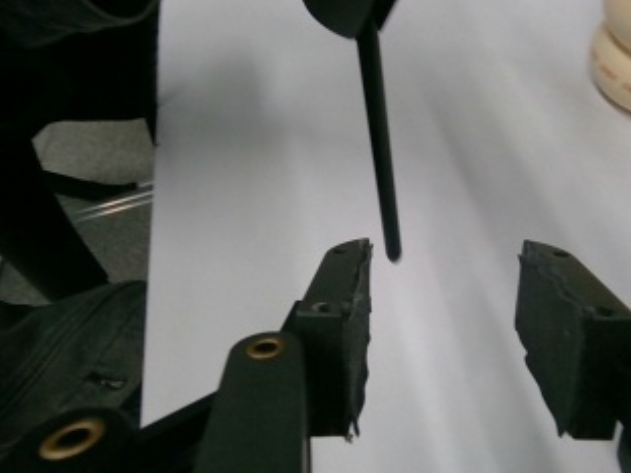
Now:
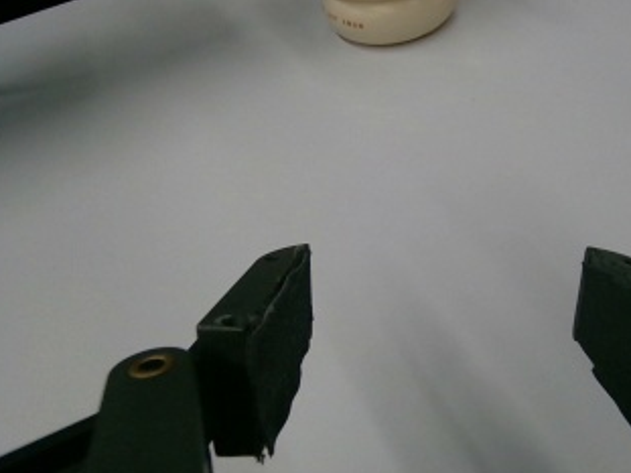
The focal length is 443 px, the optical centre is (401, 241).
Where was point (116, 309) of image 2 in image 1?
hidden
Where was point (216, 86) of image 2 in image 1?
[436, 126]
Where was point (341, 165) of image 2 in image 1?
hidden
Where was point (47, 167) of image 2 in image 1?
[237, 187]
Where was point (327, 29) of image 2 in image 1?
[583, 76]
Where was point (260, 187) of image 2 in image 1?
[492, 309]
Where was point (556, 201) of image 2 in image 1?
out of view
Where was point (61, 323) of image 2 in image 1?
hidden
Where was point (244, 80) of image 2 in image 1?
[472, 127]
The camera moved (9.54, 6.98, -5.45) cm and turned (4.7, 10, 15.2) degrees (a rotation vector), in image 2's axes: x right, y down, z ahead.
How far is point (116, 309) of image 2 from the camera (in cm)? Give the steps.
In image 1: hidden, so can't triangulate
Estimated depth ≈ 21.6 cm
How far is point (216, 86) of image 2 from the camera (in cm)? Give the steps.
In image 1: (436, 126)
Lens distortion: small
Corrected for the turn = (436, 126) rotated by (-4.7, -10, -15.2) degrees = (333, 168)
Shift in x = 333 − 216 = 117 px
Pixels from centre = 333 − 401 = -68 px
Depth = (focal length × move right − pixels from centre × move ahead) / shift = (443 × 9.54 − (-68) × (-5.45)) / 117 = (4226.22 − 370.6) / 117 = 3855.62 / 117 = 33.0 cm
